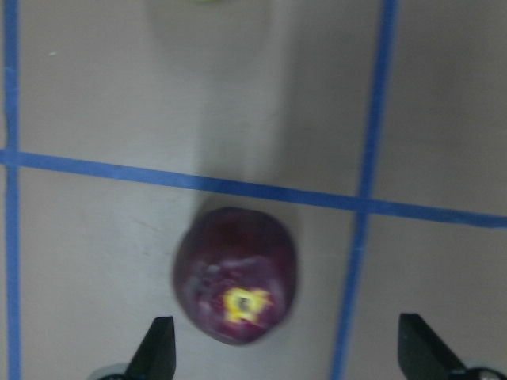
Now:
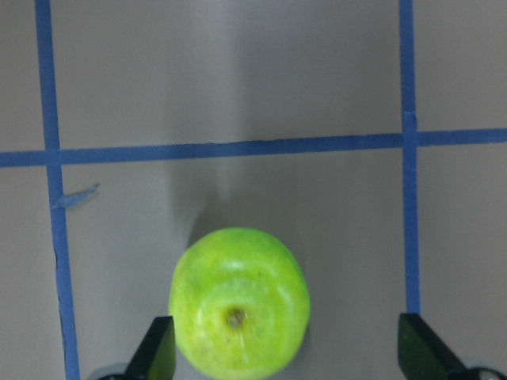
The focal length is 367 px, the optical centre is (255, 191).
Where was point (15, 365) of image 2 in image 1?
out of view
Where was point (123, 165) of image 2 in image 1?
out of view
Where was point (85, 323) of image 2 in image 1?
out of view
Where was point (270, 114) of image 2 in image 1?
out of view
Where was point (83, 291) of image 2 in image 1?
out of view
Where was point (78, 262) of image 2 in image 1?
out of view
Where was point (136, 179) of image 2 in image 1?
out of view
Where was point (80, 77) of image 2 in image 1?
out of view
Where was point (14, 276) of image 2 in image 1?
out of view
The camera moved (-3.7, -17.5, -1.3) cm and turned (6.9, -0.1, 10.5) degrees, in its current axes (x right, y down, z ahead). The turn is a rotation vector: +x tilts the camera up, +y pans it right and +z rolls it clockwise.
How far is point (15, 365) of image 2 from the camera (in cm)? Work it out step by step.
Match in image 1: out of view, so can't triangulate
Depth by eye ≈ 25.0 cm
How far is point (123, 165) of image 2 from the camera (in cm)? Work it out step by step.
Match in image 1: out of view, so can't triangulate
Depth by eye ≈ 24.4 cm
